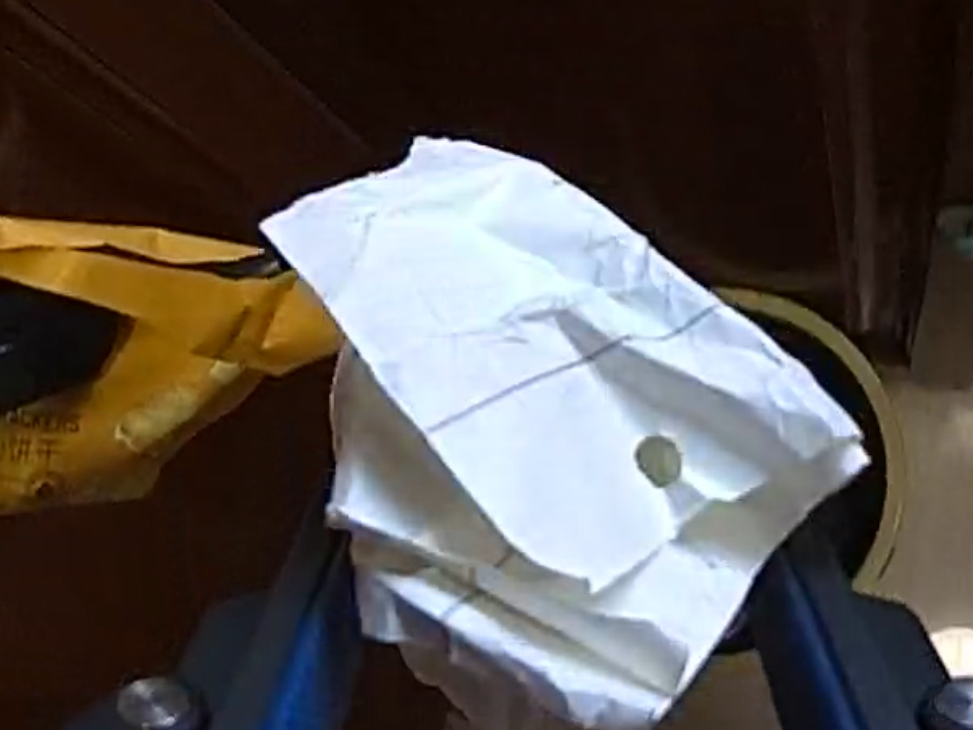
**Question:** Which half of the photo would a careless crop have to discard to lose the yellow wrapper, right or left?
**Answer:** left

**Question:** Is the left half of the image free of the yellow wrapper?
**Answer:** no

